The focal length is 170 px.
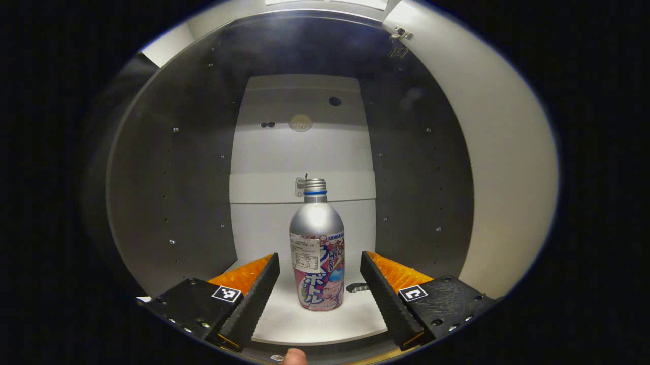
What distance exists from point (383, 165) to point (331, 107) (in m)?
0.22

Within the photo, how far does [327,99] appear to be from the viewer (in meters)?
0.39

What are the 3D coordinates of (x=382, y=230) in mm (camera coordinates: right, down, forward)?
(129, 116, 325)

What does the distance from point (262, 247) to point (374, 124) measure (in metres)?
0.40

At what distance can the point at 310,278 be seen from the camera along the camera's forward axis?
0.459ft

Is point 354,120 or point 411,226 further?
point 354,120

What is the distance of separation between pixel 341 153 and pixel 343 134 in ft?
0.19

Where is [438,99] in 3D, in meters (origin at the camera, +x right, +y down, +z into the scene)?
(0.148, -0.123, 0.141)

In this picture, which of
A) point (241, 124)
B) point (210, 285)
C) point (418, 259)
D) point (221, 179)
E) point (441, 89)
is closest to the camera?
point (210, 285)

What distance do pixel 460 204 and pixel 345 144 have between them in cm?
29.0

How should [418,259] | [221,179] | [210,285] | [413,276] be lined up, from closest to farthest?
[210,285] → [413,276] → [418,259] → [221,179]

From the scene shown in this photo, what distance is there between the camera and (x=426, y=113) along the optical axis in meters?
0.17

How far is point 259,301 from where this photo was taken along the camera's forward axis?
0.08 metres

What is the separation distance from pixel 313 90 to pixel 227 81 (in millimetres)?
237

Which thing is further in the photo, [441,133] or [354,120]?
[354,120]

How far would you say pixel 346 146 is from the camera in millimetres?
369

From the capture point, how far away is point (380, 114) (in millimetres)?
305

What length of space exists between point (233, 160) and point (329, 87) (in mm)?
345

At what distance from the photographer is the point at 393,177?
0.930 ft

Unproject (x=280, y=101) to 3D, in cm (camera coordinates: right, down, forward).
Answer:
(-11.3, -25.1, 36.9)

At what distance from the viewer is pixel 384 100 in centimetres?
27.8

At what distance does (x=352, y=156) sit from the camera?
36.7 cm

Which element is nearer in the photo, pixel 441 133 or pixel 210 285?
pixel 210 285
